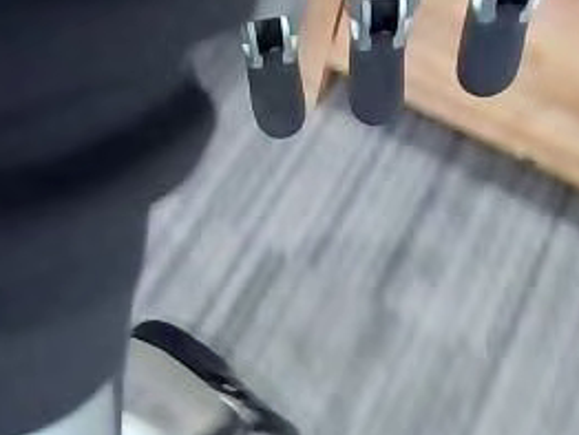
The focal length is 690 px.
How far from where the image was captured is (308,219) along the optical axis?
0.774 meters

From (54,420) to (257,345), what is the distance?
62.5cm

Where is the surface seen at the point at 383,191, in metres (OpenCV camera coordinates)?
(0.105, -0.030, 0.798)

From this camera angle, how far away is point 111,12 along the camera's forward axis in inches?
2.39

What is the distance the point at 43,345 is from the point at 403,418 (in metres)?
0.670

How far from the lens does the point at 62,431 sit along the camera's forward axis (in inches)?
4.05

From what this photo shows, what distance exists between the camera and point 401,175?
0.807 metres

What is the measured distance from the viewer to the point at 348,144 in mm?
813

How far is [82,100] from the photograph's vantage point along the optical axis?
0.067 metres

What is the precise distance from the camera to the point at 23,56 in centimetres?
5.9

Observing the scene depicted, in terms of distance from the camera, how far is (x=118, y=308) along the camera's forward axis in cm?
9.4

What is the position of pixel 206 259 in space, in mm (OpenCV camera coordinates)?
(-90, 45, 742)

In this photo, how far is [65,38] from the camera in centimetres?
6.0

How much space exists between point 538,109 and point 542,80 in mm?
43

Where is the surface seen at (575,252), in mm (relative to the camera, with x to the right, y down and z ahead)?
(316, 39, 803)

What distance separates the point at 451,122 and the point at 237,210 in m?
0.275
